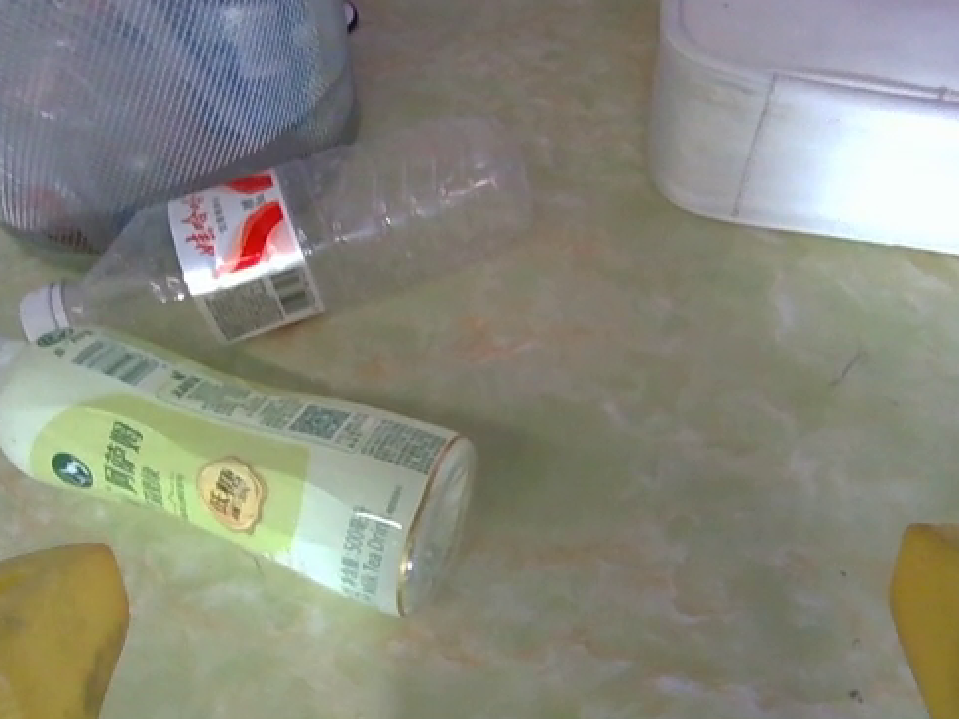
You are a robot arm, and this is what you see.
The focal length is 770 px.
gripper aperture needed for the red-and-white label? around 4.8 cm
